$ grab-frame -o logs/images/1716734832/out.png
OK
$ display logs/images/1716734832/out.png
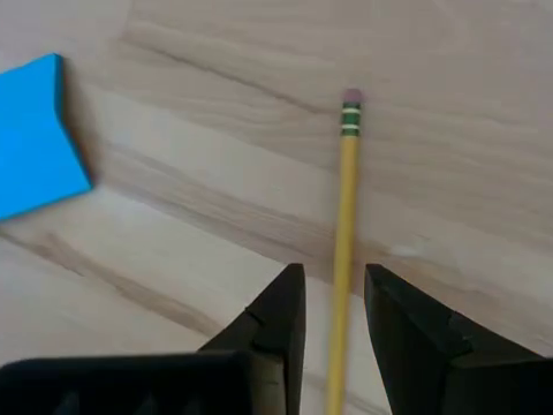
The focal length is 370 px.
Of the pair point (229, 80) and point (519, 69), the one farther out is point (229, 80).
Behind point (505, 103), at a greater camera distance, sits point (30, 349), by 5.3 cm.
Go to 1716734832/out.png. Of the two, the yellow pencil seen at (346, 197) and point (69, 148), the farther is point (69, 148).
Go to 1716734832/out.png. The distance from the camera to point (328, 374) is 15.7 cm.
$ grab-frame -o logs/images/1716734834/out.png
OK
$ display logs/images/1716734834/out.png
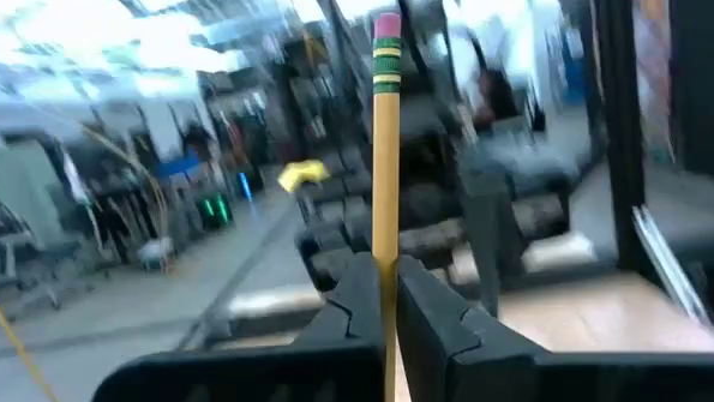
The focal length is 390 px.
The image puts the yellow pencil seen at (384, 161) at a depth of 10.0 cm.
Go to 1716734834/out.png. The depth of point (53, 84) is 418.6 cm.
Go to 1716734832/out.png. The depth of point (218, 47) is 17.3 cm.
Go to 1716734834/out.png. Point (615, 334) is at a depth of 48.6 cm.
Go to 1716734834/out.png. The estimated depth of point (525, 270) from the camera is 65.7 cm.
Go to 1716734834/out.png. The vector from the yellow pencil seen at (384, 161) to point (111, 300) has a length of 398.3 cm.
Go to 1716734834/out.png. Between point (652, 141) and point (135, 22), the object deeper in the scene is point (135, 22).
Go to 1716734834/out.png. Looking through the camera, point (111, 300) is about 334.0 cm away.
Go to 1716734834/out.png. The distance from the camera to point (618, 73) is 53.0 cm.
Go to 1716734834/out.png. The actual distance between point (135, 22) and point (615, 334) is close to 522.5 cm.
